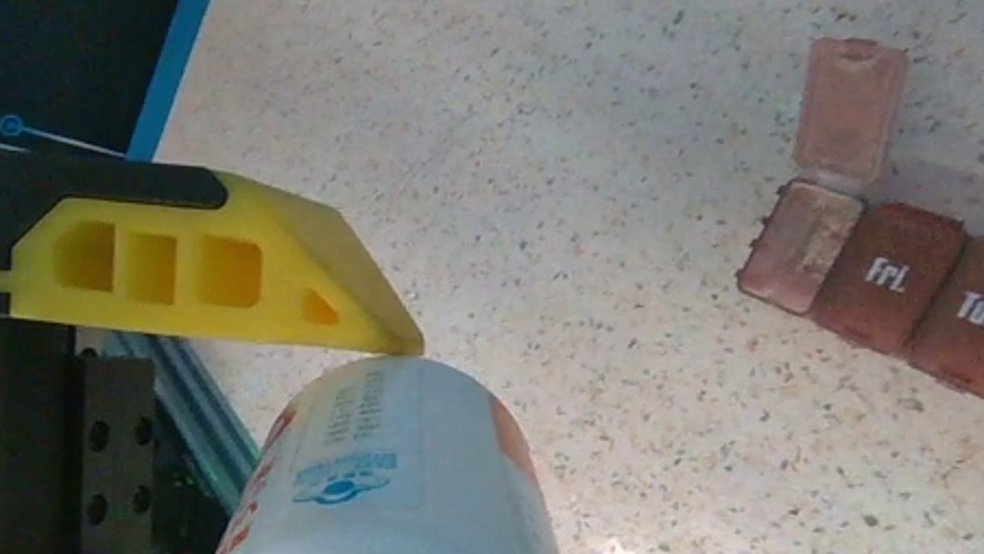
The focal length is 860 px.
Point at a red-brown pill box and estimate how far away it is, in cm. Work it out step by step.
Location: (902, 249)
Endpoints: (848, 339), (925, 212)
Size in pixels = √((925 - 848)² + (339 - 212)²) = 149 px
Real size ≈ 3.9 cm
Distance = focal length · real size / size in pixels = 860 · 3.9 / 149 = 22.5 cm
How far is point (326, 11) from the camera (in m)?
0.504
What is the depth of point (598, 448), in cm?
33.4
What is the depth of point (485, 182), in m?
0.392
